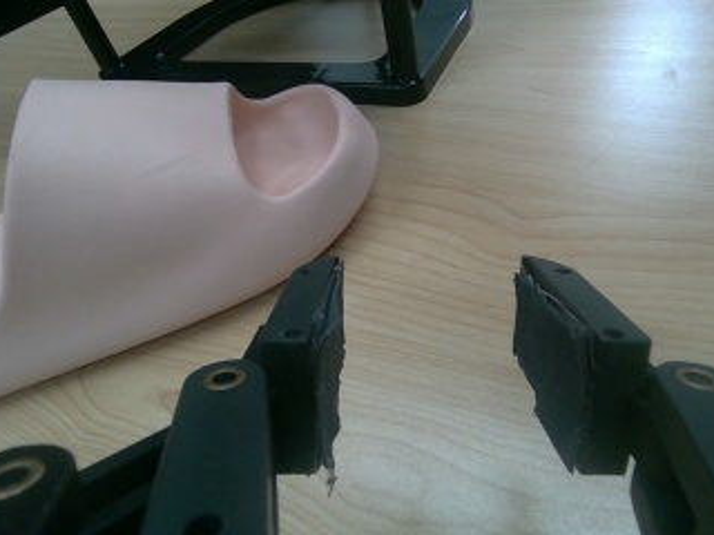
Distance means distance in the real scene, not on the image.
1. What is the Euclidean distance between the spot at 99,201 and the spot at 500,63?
24.4 centimetres
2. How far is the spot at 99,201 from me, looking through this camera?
16.8 centimetres
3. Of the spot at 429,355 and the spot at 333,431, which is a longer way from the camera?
the spot at 429,355
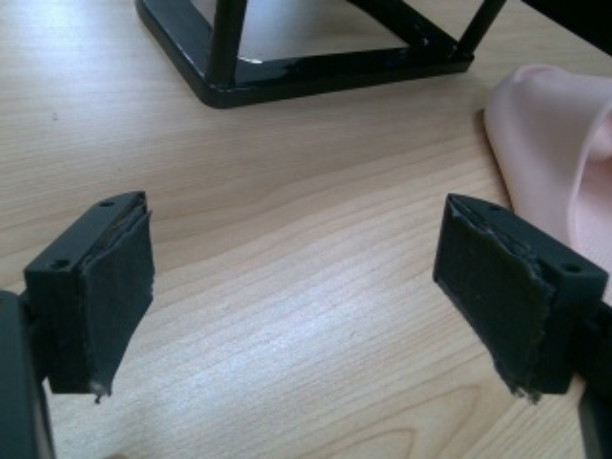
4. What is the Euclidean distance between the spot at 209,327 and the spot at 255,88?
15.9 centimetres
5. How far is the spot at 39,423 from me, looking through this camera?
4.8 centimetres
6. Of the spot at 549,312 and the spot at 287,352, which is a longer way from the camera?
the spot at 287,352
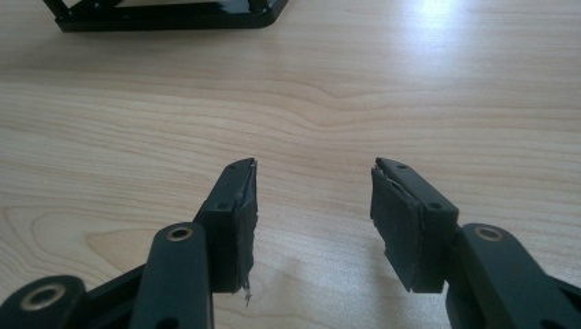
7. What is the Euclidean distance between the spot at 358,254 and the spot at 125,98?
20.7 centimetres
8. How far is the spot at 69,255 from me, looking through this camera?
15.0 centimetres
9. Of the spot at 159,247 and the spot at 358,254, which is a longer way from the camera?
the spot at 358,254
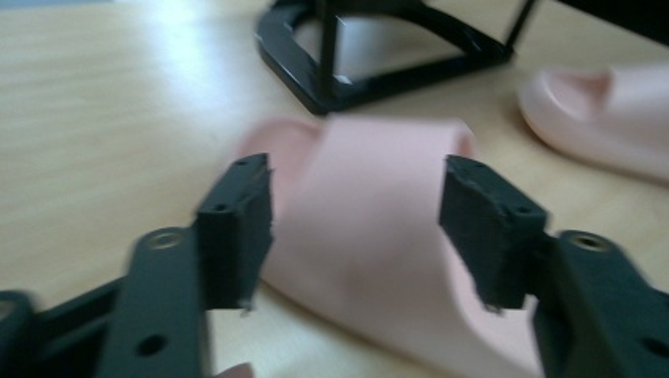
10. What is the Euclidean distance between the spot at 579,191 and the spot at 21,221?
37.6 centimetres
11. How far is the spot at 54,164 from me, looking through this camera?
22.8 centimetres
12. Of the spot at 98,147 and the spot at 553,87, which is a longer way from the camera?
the spot at 553,87
